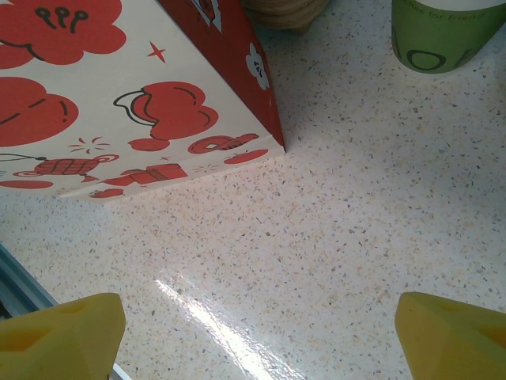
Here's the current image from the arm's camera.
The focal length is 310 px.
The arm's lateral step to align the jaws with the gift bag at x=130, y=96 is 0.06 m left.
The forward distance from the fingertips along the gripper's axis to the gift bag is 0.09 m.
